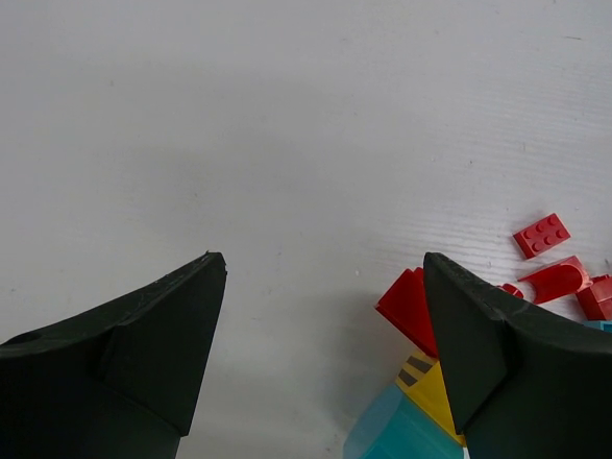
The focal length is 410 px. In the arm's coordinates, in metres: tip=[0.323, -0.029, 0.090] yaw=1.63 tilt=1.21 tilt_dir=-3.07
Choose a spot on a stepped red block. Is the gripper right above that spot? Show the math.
Stepped red block: at (401, 305)
Going straight down, the gripper lands at: (330, 291)
Offset right in the image ≈ 0.031 m
Offset up in the image ≈ -0.014 m
Image right, in the arm's axes = (cos(yaw), sin(yaw)) = (cos(1.63), sin(1.63)) = (-0.059, 0.998)
Image up, in the arm's axes = (-sin(yaw), cos(yaw)) = (-0.998, -0.059)
Move = offset right × image right + offset up × image up = 0.031 × (-0.059, 0.998) + (-0.014) × (-0.998, -0.059) = (0.012, 0.032) m
New position = tip + move = (0.323, -0.029) + (0.012, 0.032) = (0.335, 0.003) m
Distance to move = √(0.012² + 0.032²) = 0.034 m
Lined up (within 0.02 m)? 0.034 ≥ 0.02, so no
